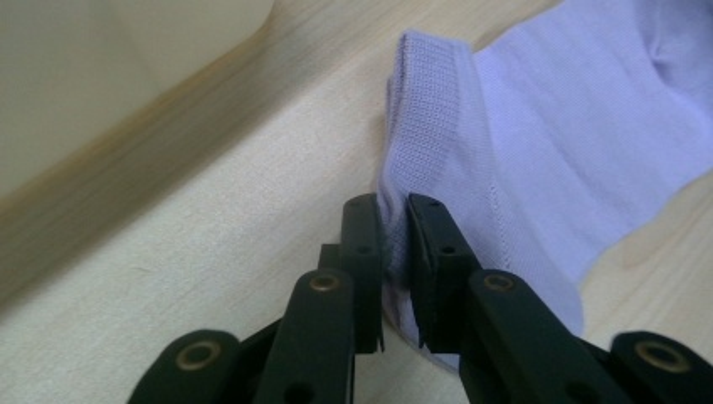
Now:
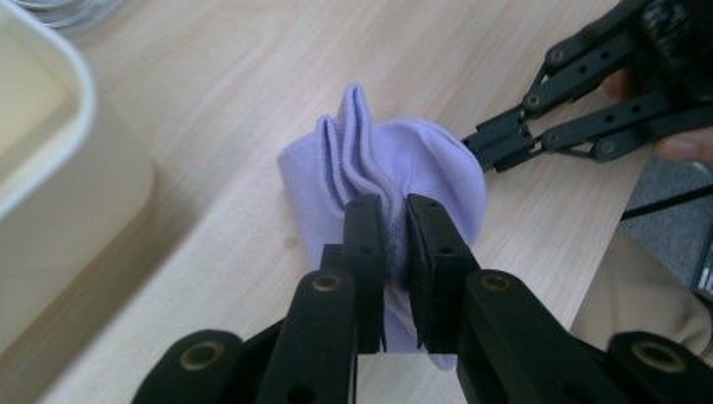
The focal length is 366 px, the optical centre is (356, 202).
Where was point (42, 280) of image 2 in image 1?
[117, 61]
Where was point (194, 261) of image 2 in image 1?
[304, 126]
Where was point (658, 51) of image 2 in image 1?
out of view
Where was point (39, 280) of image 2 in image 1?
[114, 54]
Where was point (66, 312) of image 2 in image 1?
[127, 152]
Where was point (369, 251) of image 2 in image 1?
on the gripper
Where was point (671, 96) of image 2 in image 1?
out of view
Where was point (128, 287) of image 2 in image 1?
[214, 138]
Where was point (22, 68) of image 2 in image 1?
out of view
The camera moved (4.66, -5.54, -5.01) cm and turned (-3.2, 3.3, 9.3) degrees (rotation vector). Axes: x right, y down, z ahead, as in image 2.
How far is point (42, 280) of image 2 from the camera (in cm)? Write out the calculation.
Match in image 1: (117, 61)
Lens distortion: small
Without the rotation = (117, 61) rotated by (3.2, -3.3, -9.3) degrees = (57, 76)
Shift in y = 76 - 280 = -204 px
Pixels from centre = 76 - 202 = -126 px
Depth = (focal length * move down - pixels from centre * move ahead) / shift = (366 * (-5.54) - (-126) * (-5.01)) / (-204) = (-2027.64 - 631.26) / (-204) = -2658.9 / (-204) = 13.0 cm
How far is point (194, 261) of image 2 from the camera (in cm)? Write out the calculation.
Match in image 1: (304, 126)
Lens distortion: small
Without the rotation = (304, 126) rotated by (3.2, -3.3, -9.3) degrees = (268, 115)
Shift in y = 115 - 261 = -146 px
Pixels from centre = 115 - 202 = -87 px
Depth = (focal length * move down - pixels from centre * move ahead) / shift = (366 * (-5.54) - (-87) * (-5.01)) / (-146) = (-2027.64 - 435.87) / (-146) = -2463.51 / (-146) = 16.9 cm
